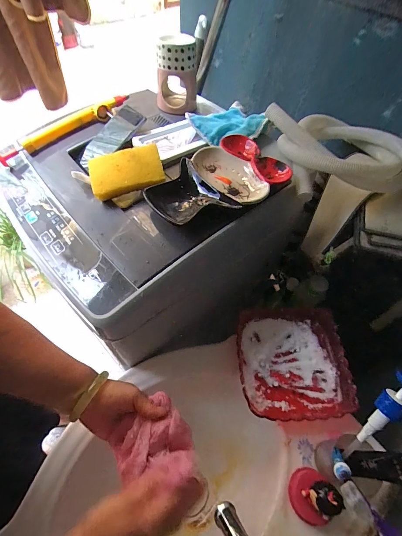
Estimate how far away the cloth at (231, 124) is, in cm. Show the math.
Edges: (195, 130), (266, 118)
True size ≈ 15.9 cm
Size in the image = √((266 - 195)² + (130 - 118)²) = 72 px
Focal length ≈ 270 px
Distance from the camera = focal length × true size / size in the image = 270 × 15.9 / 72 = 59.6 cm
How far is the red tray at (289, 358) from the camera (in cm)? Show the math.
Edges: (238, 365), (348, 365)
True size ≈ 21.1 cm
Size in the image = 348 - 238 = 110 px
Distance from the camera = focal length × true size / size in the image = 270 × 21.1 / 110 = 51.8 cm
